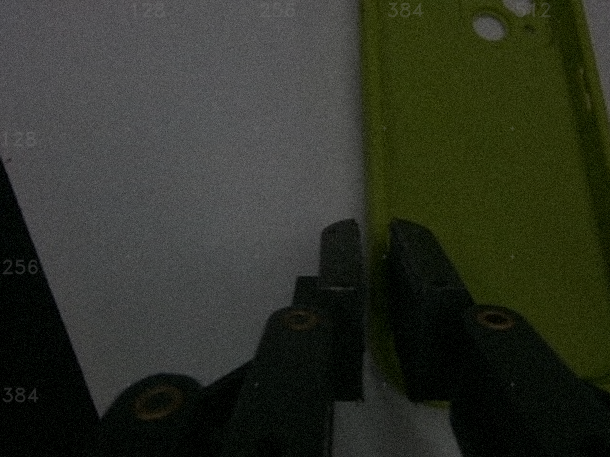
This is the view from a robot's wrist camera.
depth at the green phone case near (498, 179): 117 mm.
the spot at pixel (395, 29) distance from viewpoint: 137 mm.
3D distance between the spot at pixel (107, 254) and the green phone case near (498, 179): 114 mm.
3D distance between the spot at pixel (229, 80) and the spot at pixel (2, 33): 75 mm.
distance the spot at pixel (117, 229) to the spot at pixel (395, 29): 108 mm.
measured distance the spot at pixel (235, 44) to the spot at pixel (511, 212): 105 mm.
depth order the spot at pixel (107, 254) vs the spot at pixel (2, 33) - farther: The spot at pixel (2, 33).
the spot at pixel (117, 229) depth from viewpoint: 123 mm.
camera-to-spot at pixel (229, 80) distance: 138 mm.
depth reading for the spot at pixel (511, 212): 113 mm.
